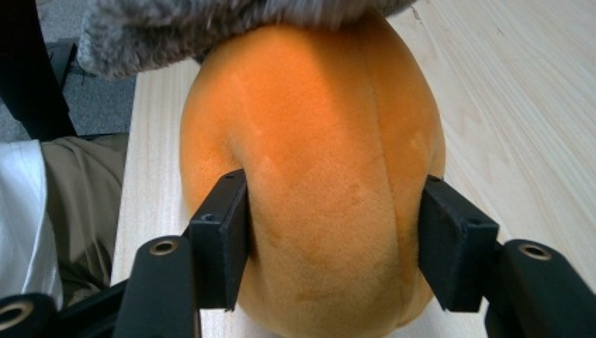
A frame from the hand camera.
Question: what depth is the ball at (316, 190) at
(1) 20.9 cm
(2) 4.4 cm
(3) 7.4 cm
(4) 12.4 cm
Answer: (3)

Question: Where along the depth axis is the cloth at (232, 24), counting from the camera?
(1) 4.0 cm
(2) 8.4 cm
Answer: (2)

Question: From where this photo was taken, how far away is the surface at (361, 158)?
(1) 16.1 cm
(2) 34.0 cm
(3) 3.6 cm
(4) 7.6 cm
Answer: (4)

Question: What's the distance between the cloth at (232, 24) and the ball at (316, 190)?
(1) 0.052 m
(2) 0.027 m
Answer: (1)

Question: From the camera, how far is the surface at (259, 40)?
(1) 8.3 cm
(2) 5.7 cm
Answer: (1)

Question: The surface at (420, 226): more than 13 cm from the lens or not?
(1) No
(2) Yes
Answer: (1)

